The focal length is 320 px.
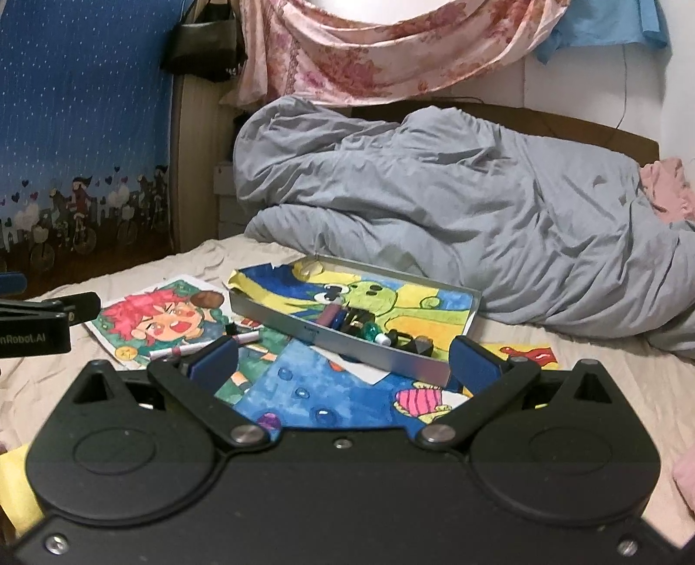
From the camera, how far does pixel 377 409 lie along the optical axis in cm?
30.8

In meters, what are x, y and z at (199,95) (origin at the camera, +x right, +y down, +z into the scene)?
(-0.621, -0.716, 1.128)

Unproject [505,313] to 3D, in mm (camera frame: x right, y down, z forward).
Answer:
(268, 81, 497)

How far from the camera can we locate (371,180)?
2.313ft

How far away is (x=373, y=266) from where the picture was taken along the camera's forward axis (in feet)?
2.07

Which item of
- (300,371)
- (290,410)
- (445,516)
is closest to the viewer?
(445,516)

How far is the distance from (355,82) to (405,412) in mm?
1286

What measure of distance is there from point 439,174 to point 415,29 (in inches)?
30.77

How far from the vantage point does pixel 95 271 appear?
875 mm

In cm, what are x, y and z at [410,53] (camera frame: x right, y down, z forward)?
(24.2, -81.3, 103.4)

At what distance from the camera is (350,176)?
2.420ft

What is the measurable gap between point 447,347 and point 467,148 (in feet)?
1.74

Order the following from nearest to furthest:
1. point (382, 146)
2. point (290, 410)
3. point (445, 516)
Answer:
1. point (445, 516)
2. point (290, 410)
3. point (382, 146)

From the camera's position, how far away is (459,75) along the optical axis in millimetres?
1042

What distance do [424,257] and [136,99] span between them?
110.4 cm

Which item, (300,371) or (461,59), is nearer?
(300,371)

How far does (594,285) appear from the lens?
390 mm

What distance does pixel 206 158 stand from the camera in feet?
4.16

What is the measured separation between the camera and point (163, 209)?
1138 mm

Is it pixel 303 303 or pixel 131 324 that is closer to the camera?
pixel 131 324

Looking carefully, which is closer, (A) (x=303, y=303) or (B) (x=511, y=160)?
(A) (x=303, y=303)

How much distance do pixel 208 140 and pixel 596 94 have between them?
1.69 m

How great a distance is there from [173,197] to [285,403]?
3.811 feet
